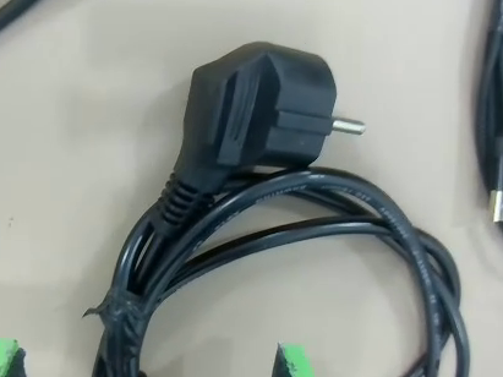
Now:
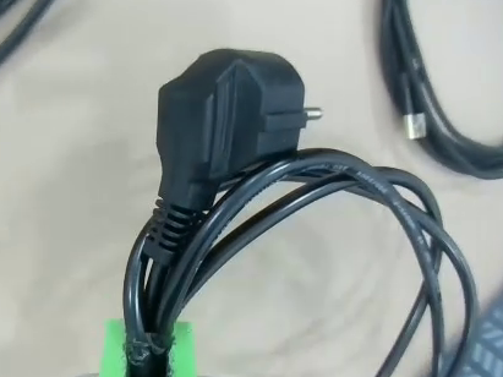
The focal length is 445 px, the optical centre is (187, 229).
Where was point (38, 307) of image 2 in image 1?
[3, 333]
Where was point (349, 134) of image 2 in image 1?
[425, 199]
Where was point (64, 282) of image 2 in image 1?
[37, 311]
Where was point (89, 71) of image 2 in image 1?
[115, 56]
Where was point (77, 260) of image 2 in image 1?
[58, 289]
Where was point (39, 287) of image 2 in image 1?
[8, 310]
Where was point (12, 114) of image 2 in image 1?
[10, 93]
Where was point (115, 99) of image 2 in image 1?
[141, 98]
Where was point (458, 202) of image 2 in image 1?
out of view
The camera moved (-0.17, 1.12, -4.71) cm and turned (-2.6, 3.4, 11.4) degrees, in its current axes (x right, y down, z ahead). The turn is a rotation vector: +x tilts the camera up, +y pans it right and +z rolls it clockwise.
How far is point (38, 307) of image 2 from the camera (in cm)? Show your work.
Match in image 1: (3, 333)
Lens distortion: too large to triangulate
Depth ≈ 21.6 cm
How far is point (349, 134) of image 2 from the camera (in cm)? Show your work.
Match in image 1: (425, 199)
Lens distortion: too large to triangulate
Depth ≈ 21.0 cm
